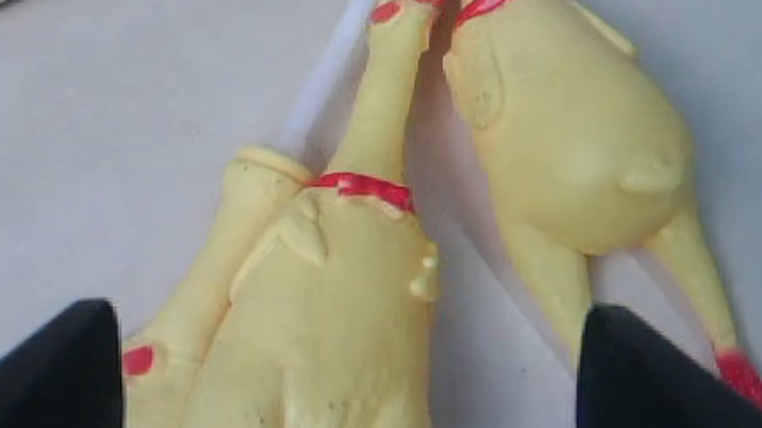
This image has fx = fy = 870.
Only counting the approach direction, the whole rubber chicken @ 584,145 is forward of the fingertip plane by 8.7 inches.
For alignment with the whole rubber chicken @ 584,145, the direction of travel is right.
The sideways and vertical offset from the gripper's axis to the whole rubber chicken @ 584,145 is 3.7 inches right and 2.2 inches down.
